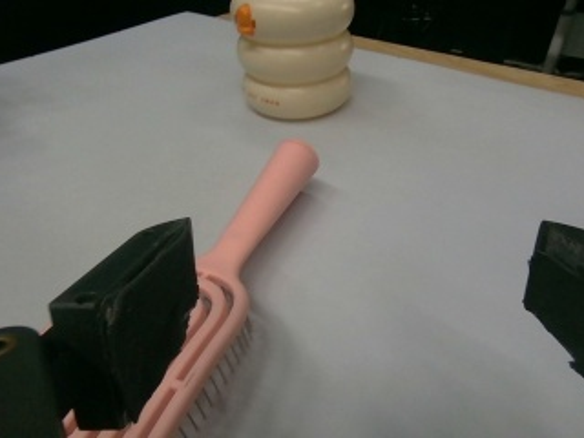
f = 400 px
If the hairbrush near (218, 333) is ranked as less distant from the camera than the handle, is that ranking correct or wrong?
correct
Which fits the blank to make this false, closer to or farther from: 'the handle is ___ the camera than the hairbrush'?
closer to
